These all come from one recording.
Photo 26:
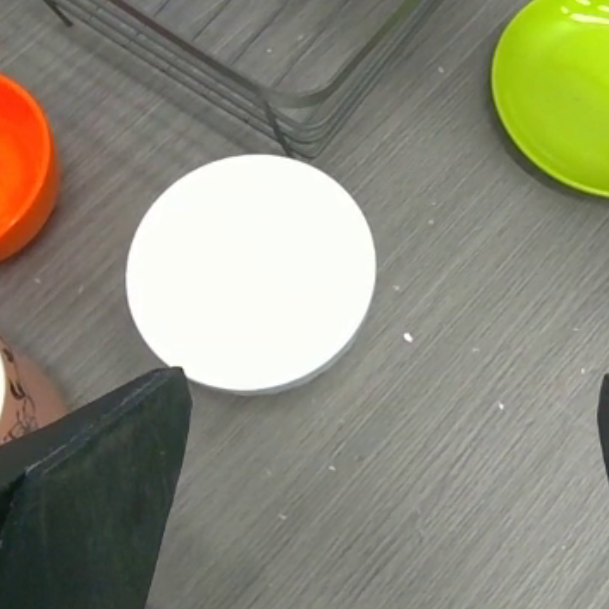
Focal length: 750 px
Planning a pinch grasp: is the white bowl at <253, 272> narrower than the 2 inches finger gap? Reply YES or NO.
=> NO
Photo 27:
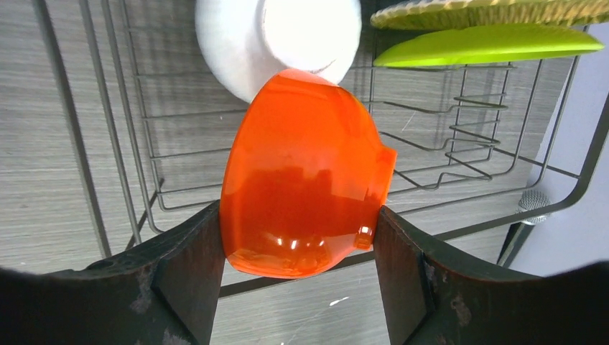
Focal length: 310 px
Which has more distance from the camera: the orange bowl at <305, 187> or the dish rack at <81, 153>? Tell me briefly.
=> Probably the dish rack.
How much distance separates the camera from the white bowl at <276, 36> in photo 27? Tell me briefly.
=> Roughly 6.8 inches from the viewpoint.
